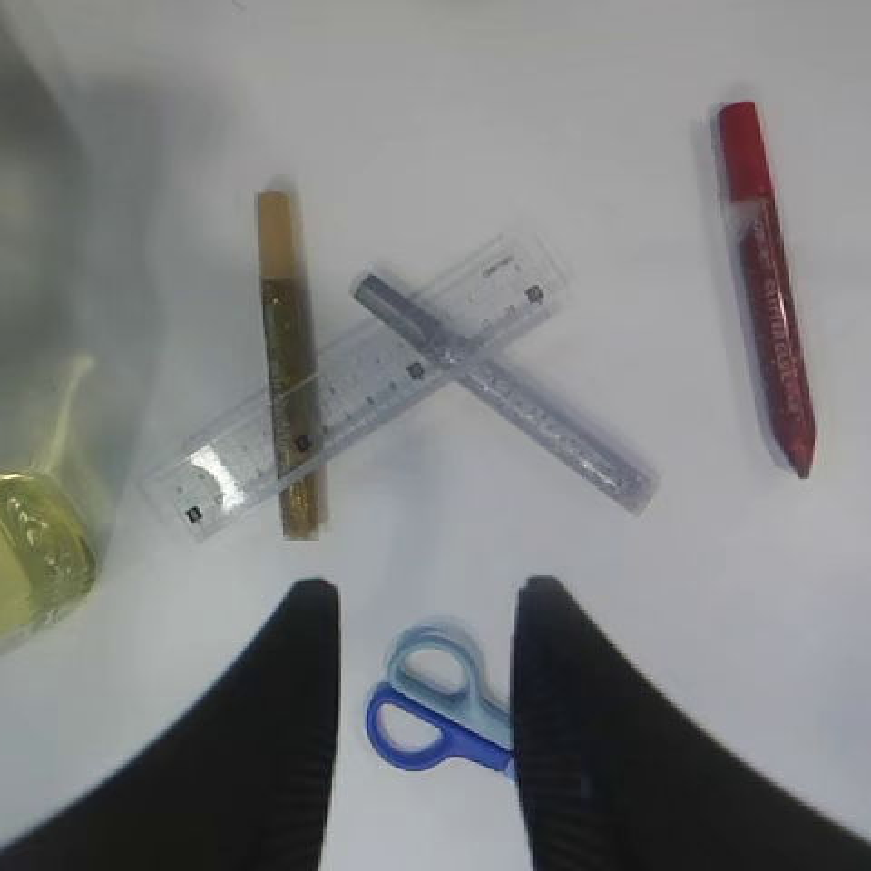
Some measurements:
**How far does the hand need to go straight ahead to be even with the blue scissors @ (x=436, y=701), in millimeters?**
171

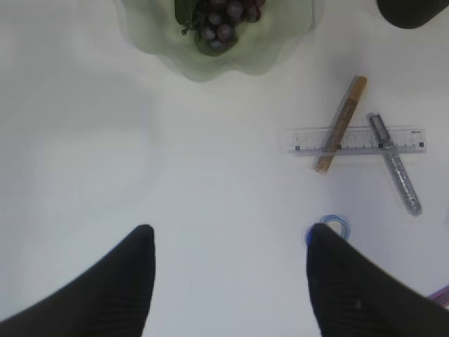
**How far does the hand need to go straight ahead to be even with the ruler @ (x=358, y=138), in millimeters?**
306

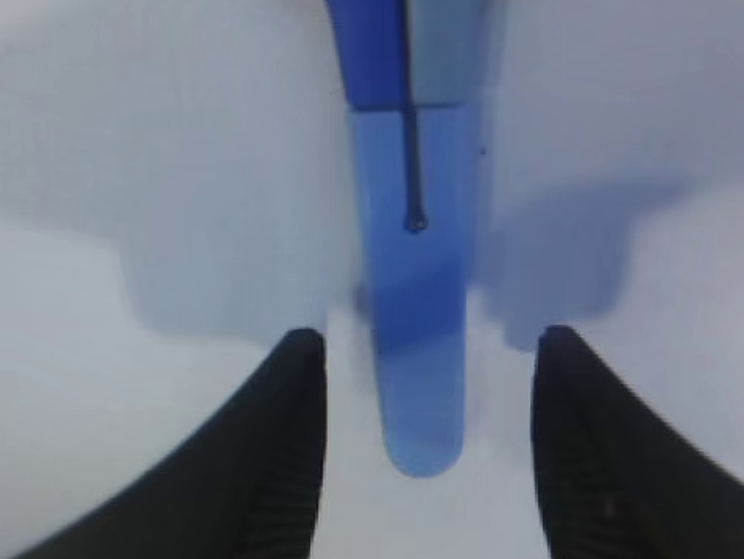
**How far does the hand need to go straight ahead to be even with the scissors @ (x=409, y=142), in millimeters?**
9

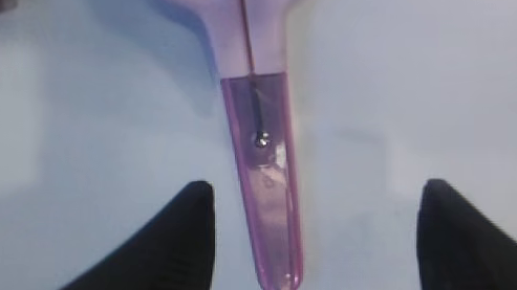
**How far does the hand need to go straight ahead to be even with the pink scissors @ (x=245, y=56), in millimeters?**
35

